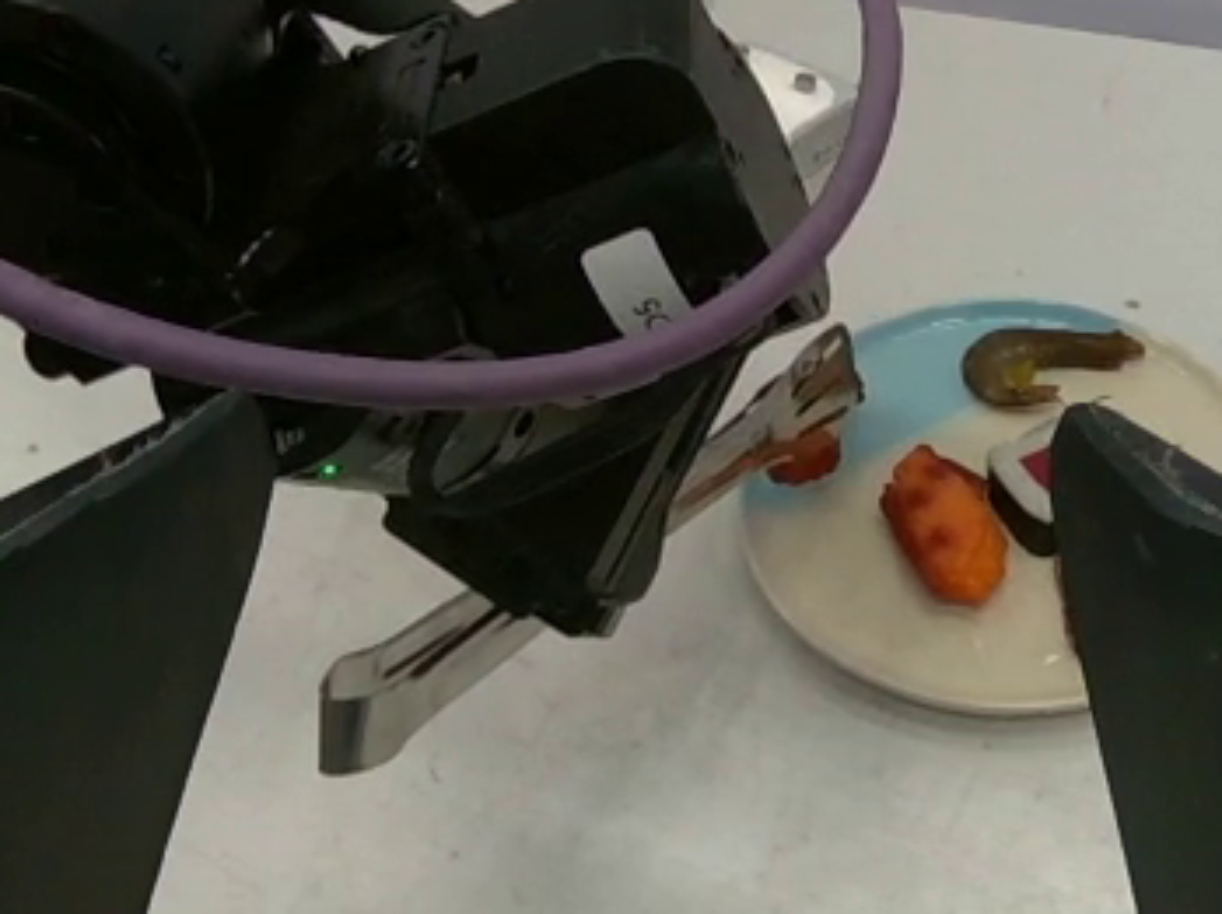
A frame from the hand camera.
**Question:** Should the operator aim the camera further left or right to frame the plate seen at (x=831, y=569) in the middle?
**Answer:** Right.

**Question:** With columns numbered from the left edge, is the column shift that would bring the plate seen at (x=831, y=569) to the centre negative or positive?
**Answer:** Negative.

